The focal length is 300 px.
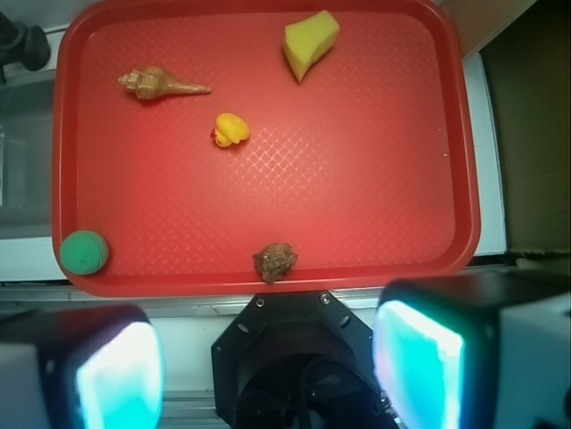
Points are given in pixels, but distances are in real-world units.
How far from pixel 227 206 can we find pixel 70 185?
0.502 ft

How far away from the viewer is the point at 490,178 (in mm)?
292

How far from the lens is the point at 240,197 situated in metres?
0.280

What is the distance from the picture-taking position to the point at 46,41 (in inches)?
11.30

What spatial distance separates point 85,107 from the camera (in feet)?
0.920

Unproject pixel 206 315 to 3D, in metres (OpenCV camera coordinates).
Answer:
(-0.061, 0.091, 0.275)

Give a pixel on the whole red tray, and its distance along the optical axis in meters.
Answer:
[269,284], 0.263 meters

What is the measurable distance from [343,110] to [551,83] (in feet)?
0.602

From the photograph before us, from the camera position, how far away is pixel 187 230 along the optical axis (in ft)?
0.912

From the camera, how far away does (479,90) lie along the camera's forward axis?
295mm

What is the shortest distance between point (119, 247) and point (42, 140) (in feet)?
0.459

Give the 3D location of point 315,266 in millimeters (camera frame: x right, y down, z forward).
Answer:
(41, 46, 280)

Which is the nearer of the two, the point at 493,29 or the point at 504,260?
the point at 493,29

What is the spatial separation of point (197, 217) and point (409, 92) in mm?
245

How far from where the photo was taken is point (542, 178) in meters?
0.247

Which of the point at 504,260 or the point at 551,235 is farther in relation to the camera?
the point at 504,260

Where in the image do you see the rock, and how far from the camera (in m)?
[274, 262], 0.251 m

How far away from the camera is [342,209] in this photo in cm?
28.3
